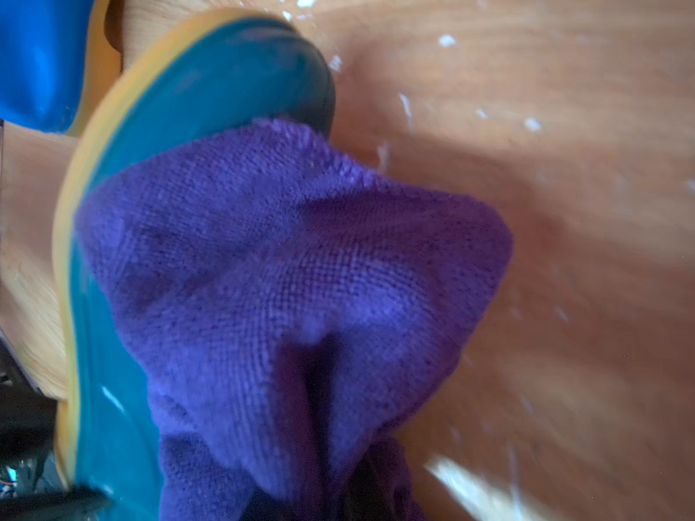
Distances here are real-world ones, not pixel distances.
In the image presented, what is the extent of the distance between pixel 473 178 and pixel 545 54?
0.145ft

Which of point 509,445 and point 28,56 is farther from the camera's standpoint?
point 28,56

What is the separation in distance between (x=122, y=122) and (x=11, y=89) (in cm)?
21.2

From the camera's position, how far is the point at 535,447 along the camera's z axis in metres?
0.106

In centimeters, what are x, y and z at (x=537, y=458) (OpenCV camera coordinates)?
(6.3, 6.2, 10.6)

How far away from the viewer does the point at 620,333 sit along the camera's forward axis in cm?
9.9

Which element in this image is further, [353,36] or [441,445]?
[353,36]

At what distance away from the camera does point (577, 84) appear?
105 millimetres

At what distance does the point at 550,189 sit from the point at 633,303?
40 mm

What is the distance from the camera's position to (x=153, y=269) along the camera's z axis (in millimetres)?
64

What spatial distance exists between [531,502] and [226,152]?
141 mm

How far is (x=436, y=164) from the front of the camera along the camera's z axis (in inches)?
4.81

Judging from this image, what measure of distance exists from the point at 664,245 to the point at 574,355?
0.039 metres

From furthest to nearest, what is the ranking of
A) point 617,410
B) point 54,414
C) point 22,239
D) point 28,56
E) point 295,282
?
point 22,239, point 28,56, point 54,414, point 617,410, point 295,282

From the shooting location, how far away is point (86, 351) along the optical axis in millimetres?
92

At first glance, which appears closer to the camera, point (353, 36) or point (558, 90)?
point (558, 90)

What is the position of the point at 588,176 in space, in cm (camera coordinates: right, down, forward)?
(7.8, -2.6, 10.3)

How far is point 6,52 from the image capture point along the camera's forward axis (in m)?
0.169

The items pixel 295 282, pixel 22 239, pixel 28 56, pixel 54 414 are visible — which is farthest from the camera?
pixel 22 239

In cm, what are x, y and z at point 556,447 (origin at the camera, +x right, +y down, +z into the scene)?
(6.8, 5.7, 10.4)

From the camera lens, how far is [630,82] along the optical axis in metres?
0.100

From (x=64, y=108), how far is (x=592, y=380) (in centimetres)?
33.4

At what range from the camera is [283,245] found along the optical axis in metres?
0.069
